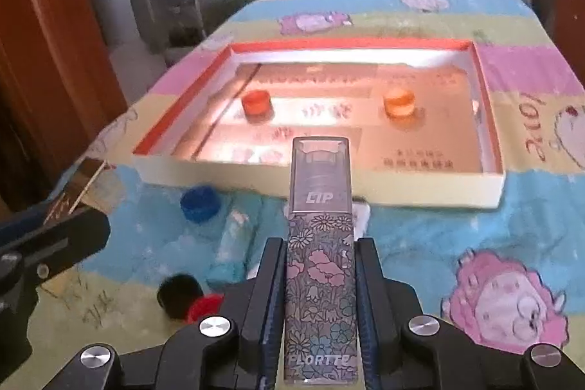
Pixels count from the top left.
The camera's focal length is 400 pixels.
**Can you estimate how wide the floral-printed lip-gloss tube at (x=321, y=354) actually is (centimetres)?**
1.9

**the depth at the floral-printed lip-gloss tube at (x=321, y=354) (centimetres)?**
9.5

